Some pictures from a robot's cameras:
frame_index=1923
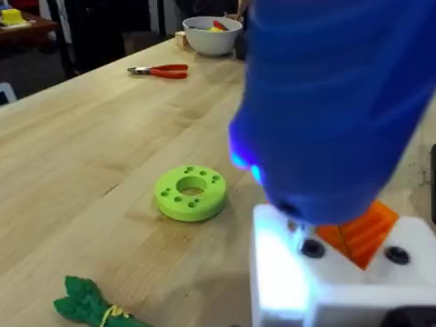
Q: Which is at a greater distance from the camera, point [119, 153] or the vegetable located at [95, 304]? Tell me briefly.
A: That would be point [119, 153].
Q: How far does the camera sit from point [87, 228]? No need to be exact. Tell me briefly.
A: 381 mm.
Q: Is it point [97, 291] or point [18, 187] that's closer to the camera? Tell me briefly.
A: Point [97, 291] is closer to the camera.
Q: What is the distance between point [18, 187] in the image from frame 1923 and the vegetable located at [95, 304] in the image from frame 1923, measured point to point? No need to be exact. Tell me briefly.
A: roughly 228 mm
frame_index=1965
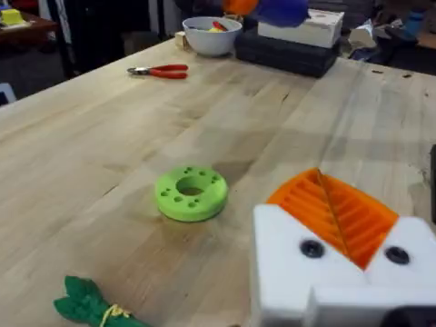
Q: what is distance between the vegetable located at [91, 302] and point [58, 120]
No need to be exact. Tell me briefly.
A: It's about 382 mm.
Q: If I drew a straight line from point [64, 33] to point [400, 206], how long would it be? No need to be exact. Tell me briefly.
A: I'd say 2958 mm.
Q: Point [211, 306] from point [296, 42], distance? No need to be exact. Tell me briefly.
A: I'd say 672 mm.
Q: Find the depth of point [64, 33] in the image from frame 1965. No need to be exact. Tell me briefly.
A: Maybe 2746 mm.
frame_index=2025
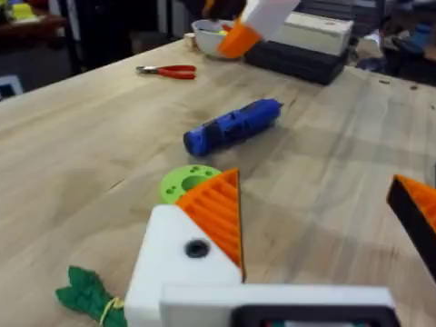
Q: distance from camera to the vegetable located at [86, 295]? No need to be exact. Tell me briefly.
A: Looks like 289 mm.
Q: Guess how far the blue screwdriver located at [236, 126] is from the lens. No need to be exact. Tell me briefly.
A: Around 517 mm.
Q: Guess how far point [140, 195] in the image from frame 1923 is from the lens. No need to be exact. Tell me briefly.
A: 428 mm or so.
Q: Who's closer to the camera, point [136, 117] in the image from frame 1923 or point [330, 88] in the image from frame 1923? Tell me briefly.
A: That's point [330, 88] in the image from frame 1923.
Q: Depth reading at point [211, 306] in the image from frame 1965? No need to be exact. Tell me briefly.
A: That's 305 mm.
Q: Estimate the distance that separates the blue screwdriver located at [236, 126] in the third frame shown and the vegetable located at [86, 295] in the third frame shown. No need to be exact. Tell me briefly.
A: Around 318 mm, point to point.
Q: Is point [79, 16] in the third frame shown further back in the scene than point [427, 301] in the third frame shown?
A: Yes
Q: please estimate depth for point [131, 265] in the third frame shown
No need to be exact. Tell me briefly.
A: Maybe 336 mm.
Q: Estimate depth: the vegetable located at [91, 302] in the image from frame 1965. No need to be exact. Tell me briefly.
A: Maybe 289 mm.
